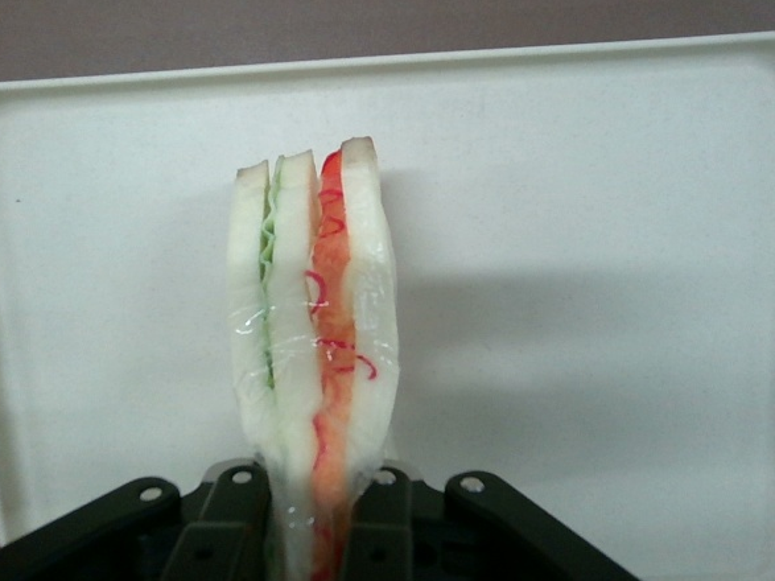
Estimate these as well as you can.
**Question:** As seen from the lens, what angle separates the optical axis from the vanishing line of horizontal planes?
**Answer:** Approximately 80°.

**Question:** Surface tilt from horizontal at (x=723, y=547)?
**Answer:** Approximately 0°.

